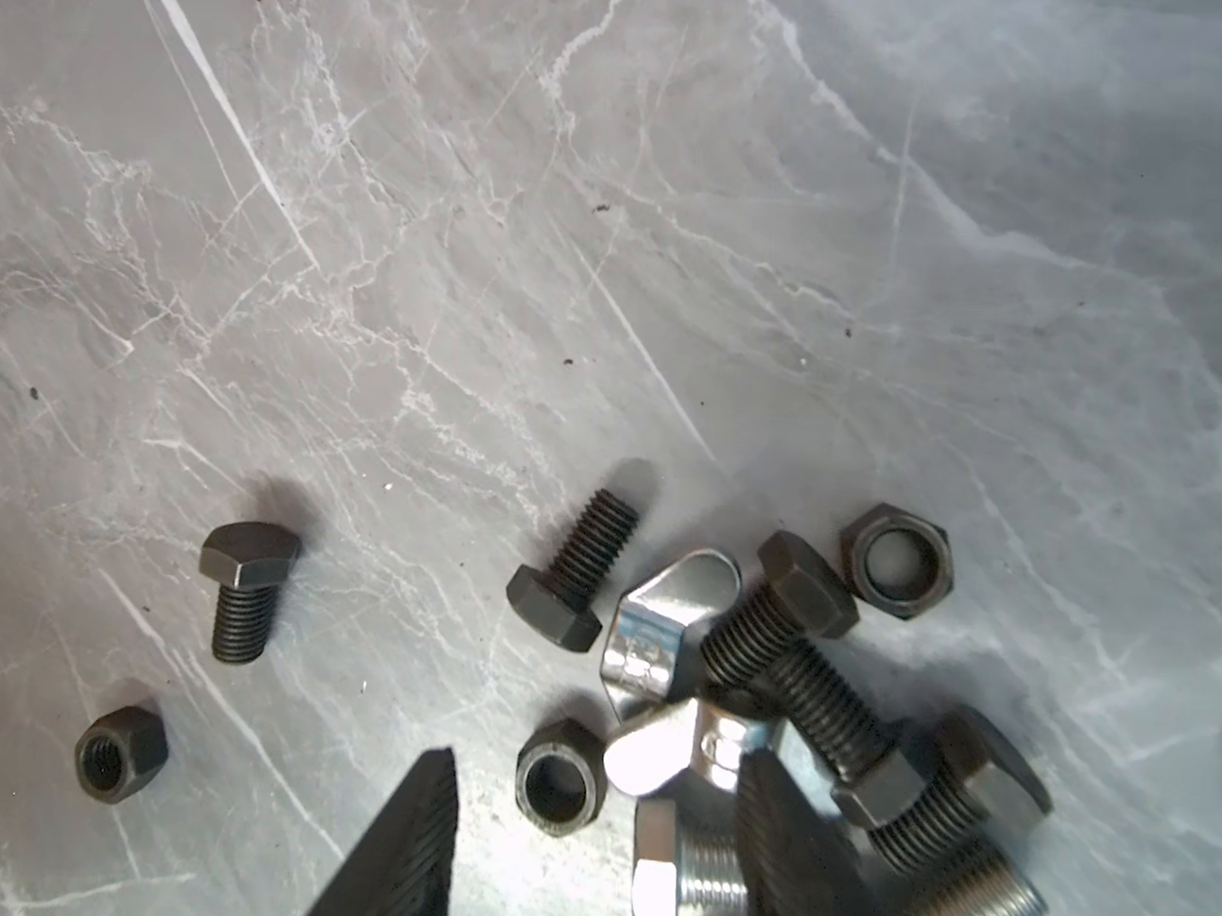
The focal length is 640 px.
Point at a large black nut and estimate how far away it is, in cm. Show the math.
Pixel: (121, 750)
Endpoints: (101, 718), (142, 788)
Size in pixels = sqrt((142 - 101)**2 + (788 - 718)**2) = 81 px
Physical size ~ 2.2 cm
Distance = focal length * physical size / size in pixels = 640 * 2.2 / 81 = 17.4 cm
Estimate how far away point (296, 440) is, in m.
0.185
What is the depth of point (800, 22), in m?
0.157
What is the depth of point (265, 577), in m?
0.168
